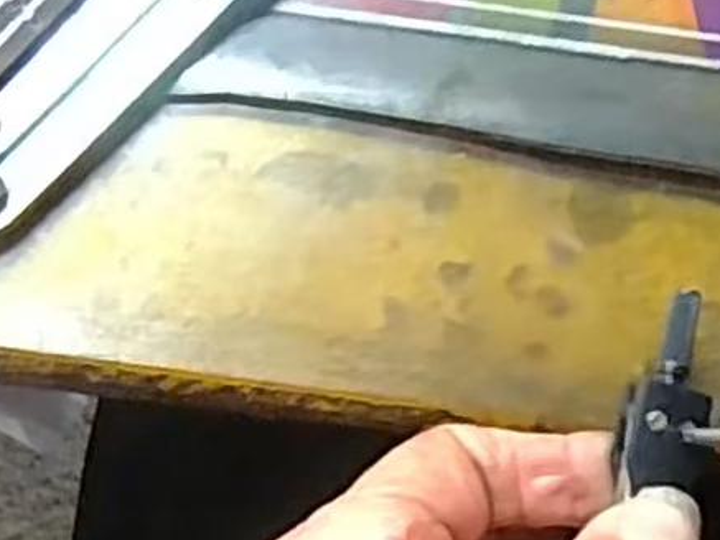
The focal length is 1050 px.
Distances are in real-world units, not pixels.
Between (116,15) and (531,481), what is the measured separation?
0.12m

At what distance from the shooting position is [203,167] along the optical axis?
0.688 ft

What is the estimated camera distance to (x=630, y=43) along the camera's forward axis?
227 millimetres

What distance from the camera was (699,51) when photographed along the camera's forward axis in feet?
0.75

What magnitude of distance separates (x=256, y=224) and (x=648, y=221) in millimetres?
80

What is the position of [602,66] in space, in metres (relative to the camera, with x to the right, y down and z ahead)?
(0.049, -0.042, 0.224)

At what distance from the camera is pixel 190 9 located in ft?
0.70

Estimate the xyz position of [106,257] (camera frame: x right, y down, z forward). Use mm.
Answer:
(-50, -2, 203)

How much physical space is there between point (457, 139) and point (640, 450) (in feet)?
0.23

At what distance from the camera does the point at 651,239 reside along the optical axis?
0.22 m

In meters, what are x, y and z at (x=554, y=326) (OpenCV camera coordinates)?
(0.037, 0.011, 0.211)

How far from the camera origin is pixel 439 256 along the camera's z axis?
212 millimetres

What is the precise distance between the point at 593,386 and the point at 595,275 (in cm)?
2.2

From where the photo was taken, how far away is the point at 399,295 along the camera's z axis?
0.685 ft

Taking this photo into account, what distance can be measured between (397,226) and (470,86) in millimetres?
33

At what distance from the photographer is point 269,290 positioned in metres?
0.20

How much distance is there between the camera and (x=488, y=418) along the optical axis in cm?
20.9

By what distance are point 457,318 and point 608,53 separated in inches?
2.58
